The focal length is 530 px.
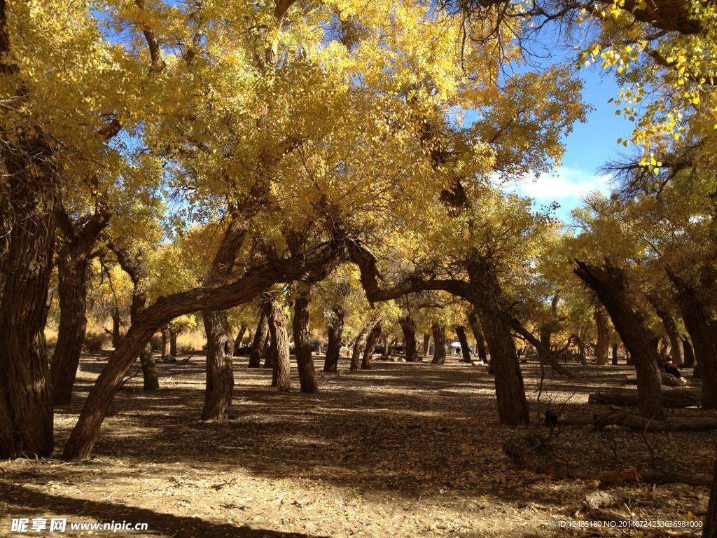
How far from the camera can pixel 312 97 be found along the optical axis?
7.35m

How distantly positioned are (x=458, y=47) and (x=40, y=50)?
6.58 metres

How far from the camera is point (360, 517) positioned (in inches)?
190

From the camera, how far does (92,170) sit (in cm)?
677

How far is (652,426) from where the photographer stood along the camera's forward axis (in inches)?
331

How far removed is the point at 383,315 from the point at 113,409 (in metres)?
12.5

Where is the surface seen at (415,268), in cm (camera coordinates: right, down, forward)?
(102, -1, 951)

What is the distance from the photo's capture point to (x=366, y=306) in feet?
70.3

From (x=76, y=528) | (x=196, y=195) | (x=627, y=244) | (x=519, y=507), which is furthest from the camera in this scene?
(x=627, y=244)

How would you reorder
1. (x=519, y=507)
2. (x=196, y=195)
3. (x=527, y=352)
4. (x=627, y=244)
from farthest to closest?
(x=527, y=352) > (x=627, y=244) > (x=196, y=195) > (x=519, y=507)

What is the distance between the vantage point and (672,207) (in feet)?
39.8

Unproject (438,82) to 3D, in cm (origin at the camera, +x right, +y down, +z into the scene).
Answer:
(135, -315, 894)

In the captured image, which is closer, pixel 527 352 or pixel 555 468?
pixel 555 468

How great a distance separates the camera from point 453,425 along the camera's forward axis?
386 inches

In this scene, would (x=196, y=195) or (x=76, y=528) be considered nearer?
(x=76, y=528)

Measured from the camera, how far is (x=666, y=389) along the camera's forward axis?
1291 centimetres

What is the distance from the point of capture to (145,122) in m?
7.30

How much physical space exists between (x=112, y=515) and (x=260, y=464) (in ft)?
8.21

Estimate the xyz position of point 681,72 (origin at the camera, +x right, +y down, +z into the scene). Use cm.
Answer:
(214, -130, 352)

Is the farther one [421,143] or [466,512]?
[421,143]

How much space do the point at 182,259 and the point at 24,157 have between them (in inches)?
286

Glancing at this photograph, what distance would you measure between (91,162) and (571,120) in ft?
26.9

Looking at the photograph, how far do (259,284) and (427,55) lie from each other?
5.06m
